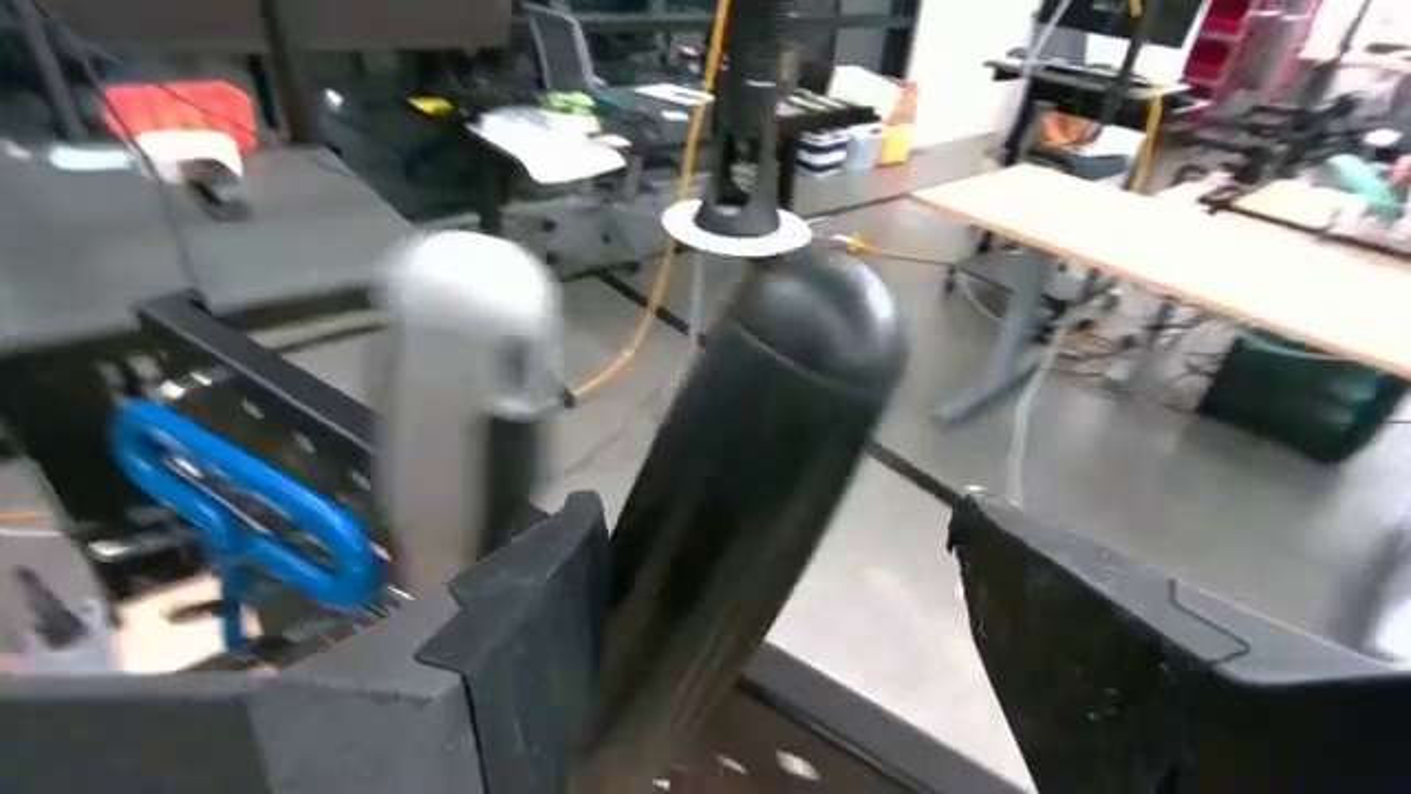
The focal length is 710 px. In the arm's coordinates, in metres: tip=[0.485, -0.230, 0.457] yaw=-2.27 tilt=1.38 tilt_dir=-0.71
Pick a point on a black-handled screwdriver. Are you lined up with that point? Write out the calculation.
Black-handled screwdriver: at (750, 477)
Where the gripper would land if lowered straight down: (787, 520)
Offset right in the picture ≈ -0.008 m
Offset up in the picture ≈ -0.016 m, ignoring height (the point only appears above the landing spot because of the viewpoint)
Picture right, in the arm's axes = (cos(yaw), sin(yaw)) = (cos(-2.27), sin(-2.27)) = (-0.644, -0.765)
Picture up, in the arm's axes = (-sin(yaw), cos(yaw)) = (0.765, -0.644)
Move = offset right * picture right + offset up * picture up = -0.008 * (-0.644, -0.765) + (-0.016) * (0.765, -0.644) = (-0.007, 0.016) m
Target = tip + move = (0.485, -0.230) + (-0.007, 0.016) = (0.478, -0.214) m
Distance to move = sqrt((-0.007)^2 + 0.016^2) = 0.017 m
Lined up (within 0.02 m)? 0.017 < 0.02, so yes
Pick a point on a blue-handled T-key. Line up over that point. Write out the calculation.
Blue-handled T-key: at (232, 497)
Where the gripper would land if lowered straight down: (787, 520)
Offset right in the picture ≈ -0.134 m
Offset up in the picture ≈ 0.058 m
Picture right, in the arm's axes = (cos(yaw), sin(yaw)) = (cos(-2.27), sin(-2.27)) = (-0.644, -0.765)
Picture up, in the arm's axes = (-sin(yaw), cos(yaw)) = (0.765, -0.644)
Move = offset right * picture right + offset up * picture up = -0.134 * (-0.644, -0.765) + 0.058 * (0.765, -0.644) = (0.131, 0.065) m
Target = tip + move = (0.485, -0.230) + (0.131, 0.065) = (0.616, -0.165) m
Distance to move = sqrt(0.131^2 + 0.065^2) = 0.146 m
Already lined up (within 0.02 m)? 0.146 >= 0.02, so no
